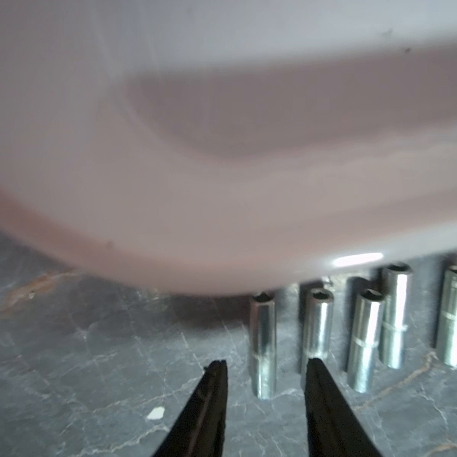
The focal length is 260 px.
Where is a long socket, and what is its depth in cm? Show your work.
Position in the image: (368, 305)
Edges: (358, 392), (371, 289)
Size in the image = √((371 − 358)² + (392 − 289)²) = 104 px
Physical size ≈ 4.8 cm
Depth = focal length × physical size ÷ size in the image = 260 × 4.8 ÷ 104 = 12.0 cm
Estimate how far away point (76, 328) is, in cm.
10.9
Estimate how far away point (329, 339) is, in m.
0.12
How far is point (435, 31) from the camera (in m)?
0.09
